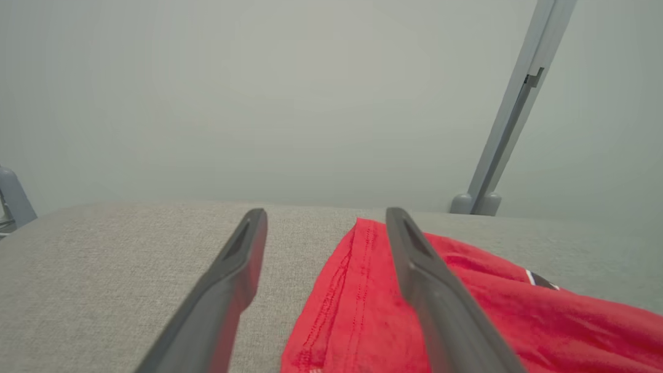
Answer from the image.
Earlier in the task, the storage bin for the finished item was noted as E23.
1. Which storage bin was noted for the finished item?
Bin E23
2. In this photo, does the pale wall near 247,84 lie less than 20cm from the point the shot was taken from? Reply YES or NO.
NO
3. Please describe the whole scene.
Two dark gripper fingers reach in from the bottom of the view, over a red cloth item lying on a speckled grey surface. A plain pale wall fills the background, and a slanted grey metal post stands on the right.
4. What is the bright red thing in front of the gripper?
It is a piece of red fabric that looks like a garment.
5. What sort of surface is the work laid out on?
A grey, speckled, fabric-like surface
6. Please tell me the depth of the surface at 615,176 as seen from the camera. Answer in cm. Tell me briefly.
Relative to the camera, the surface at 615,176 sits at a depth of 63.9cm.
